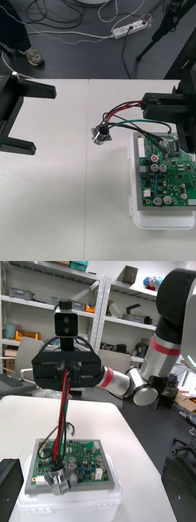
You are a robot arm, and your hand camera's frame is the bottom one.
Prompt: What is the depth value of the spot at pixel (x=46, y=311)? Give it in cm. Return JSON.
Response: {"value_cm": 258}

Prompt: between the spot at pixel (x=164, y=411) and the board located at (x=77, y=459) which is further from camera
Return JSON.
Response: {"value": "spot at pixel (x=164, y=411)"}

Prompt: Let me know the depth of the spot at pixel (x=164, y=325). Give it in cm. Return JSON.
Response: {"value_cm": 40}

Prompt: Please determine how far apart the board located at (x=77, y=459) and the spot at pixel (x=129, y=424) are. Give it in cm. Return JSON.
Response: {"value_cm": 200}

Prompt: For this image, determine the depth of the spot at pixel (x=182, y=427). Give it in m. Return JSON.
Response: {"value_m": 2.48}

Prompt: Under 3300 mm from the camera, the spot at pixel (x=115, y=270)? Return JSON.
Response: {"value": true}

